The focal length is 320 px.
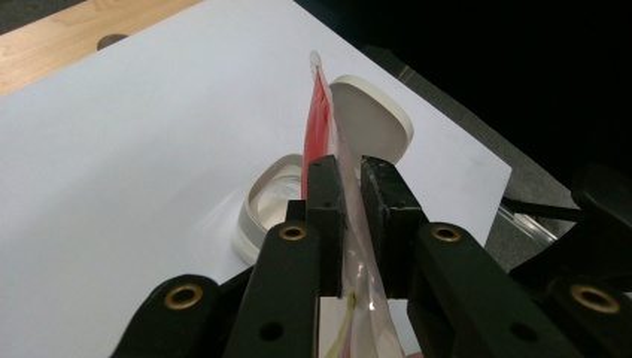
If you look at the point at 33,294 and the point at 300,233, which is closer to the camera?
the point at 300,233

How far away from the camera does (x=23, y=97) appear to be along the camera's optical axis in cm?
31.8

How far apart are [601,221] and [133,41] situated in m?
0.609

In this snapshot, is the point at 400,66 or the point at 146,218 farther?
the point at 400,66

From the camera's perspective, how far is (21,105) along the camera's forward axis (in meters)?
0.314

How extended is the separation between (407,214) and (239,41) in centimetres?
42.7

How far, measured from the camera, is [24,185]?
28.4 cm

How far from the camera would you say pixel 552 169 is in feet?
4.067

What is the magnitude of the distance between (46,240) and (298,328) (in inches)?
12.42

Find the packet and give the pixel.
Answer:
(321,126)

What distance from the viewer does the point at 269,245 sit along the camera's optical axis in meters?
0.070

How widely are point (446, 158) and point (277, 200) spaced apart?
29.4 centimetres

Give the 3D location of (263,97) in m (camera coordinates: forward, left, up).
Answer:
(0.408, 0.067, 0.103)

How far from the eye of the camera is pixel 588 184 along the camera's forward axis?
0.401m

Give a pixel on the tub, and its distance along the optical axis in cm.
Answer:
[270, 203], 25.1 cm

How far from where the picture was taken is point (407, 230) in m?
0.082

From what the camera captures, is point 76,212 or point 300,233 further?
point 76,212

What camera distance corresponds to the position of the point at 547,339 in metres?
0.048

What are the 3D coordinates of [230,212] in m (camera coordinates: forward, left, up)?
(0.330, 0.088, -0.034)
